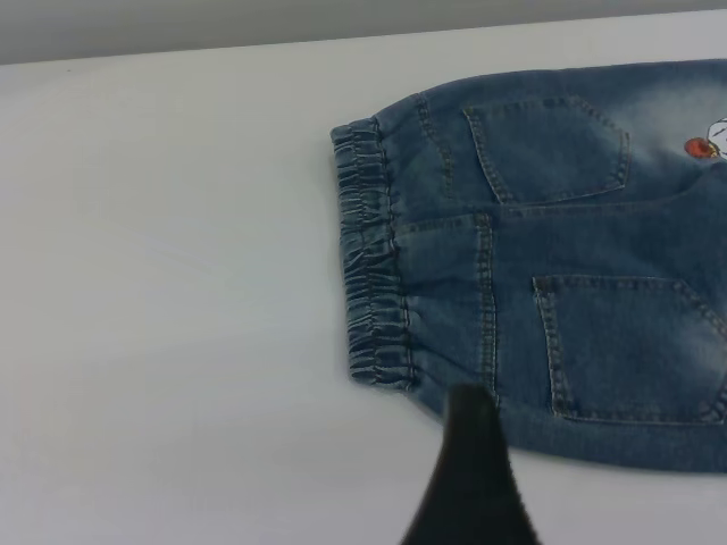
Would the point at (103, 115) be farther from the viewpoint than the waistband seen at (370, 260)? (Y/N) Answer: Y.
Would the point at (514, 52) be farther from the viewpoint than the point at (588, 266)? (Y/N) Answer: Y.
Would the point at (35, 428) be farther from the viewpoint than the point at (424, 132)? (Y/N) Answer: N.
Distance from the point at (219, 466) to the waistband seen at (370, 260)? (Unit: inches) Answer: 7 inches.
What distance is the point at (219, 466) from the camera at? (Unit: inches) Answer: 18 inches.
